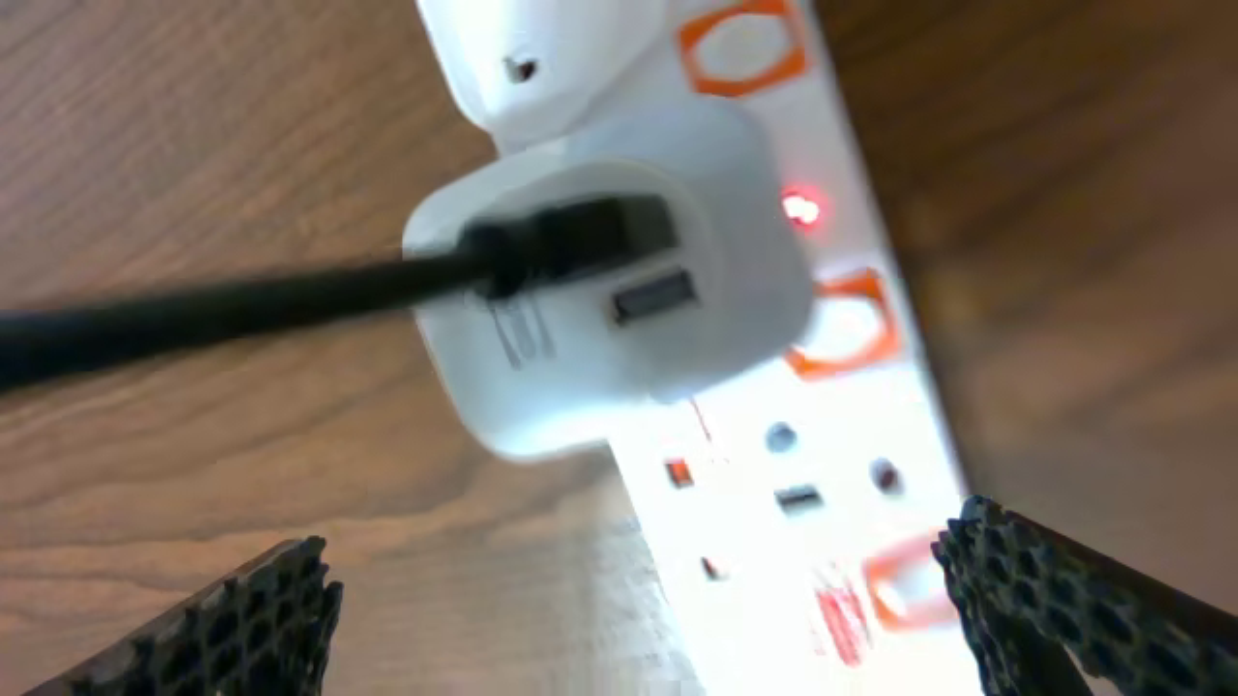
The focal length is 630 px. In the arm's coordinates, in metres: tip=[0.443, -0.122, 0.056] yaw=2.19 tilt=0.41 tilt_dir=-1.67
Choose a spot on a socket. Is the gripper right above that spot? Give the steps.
Socket: at (774, 474)
Going straight down, the gripper lands at: (674, 477)
Offset right in the image: about 0.021 m
Offset up in the image: about 0.004 m
Image right, in the arm's axes = (cos(yaw), sin(yaw)) = (cos(2.19), sin(2.19)) = (-0.580, 0.814)
Image up, in the arm's axes = (-sin(yaw), cos(yaw)) = (-0.814, -0.580)
Move = offset right * image right + offset up * image up = 0.021 * (-0.580, 0.814) + 0.004 * (-0.814, -0.580) = (-0.015, 0.015) m
Goal = tip + move = (0.443, -0.122) + (-0.015, 0.015) = (0.428, -0.107) m
Distance to move = sqrt((-0.015)^2 + 0.015^2) = 0.021 m
Lined up (within 0.02 m)? 0.021 >= 0.02, so no
